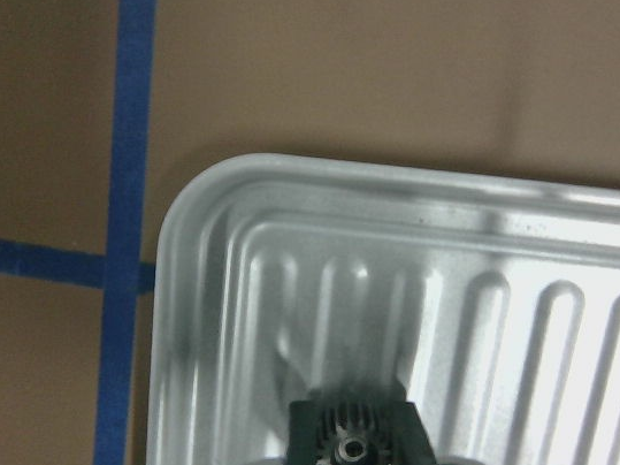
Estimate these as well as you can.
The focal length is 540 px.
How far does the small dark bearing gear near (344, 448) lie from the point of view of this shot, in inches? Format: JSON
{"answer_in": 5.4}
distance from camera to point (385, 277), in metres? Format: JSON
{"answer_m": 0.150}
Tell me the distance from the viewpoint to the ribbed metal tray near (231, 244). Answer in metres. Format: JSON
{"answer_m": 0.151}
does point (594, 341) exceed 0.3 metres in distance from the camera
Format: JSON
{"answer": false}
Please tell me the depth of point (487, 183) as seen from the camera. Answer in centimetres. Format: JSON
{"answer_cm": 14.2}
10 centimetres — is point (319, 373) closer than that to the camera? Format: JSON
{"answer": false}
